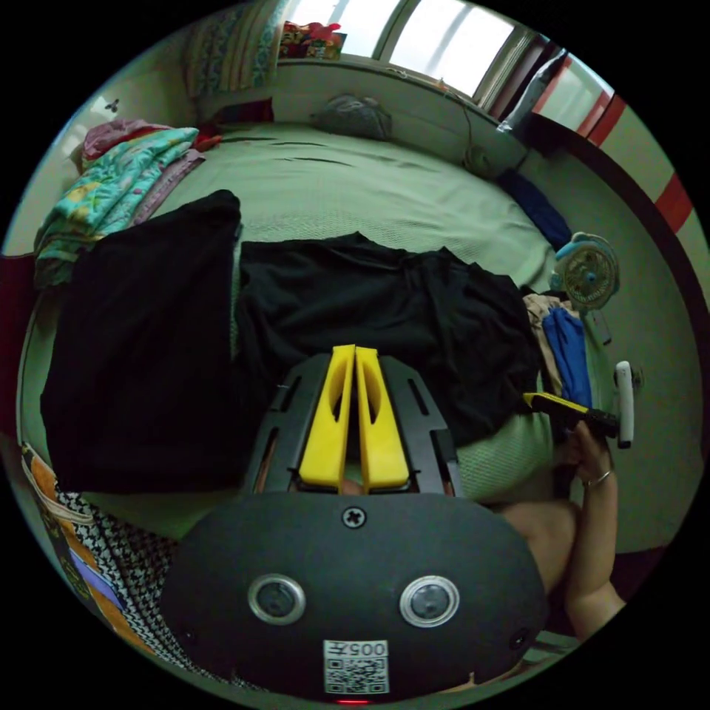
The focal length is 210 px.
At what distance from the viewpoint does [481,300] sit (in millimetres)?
297

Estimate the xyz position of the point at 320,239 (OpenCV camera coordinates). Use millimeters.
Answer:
(-55, -178, 271)

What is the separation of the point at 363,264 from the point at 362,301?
5.9 centimetres

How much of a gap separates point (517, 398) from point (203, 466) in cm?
39.8

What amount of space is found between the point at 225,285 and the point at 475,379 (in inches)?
12.66

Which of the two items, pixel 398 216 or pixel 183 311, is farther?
pixel 398 216

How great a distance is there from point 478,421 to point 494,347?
4.61 inches

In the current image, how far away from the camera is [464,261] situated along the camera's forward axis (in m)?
0.353

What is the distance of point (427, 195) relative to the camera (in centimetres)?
43.7

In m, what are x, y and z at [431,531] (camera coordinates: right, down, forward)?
(0.020, 0.046, 0.043)

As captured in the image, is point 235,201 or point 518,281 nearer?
point 235,201

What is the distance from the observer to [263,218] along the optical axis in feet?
0.895

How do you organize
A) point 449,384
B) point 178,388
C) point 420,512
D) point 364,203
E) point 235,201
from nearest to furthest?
point 420,512 → point 178,388 → point 235,201 → point 449,384 → point 364,203

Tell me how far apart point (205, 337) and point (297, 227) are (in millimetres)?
232

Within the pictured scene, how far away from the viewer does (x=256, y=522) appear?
43mm

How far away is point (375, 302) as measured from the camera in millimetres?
260

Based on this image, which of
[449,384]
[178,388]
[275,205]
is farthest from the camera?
[275,205]

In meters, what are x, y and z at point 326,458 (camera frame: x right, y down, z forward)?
(-0.011, 0.034, 0.068)

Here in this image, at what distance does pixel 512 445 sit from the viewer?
0.250 m

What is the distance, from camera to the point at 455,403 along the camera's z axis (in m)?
0.242

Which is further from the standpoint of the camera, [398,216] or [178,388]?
[398,216]

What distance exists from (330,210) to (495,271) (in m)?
0.364

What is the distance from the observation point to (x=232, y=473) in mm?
153
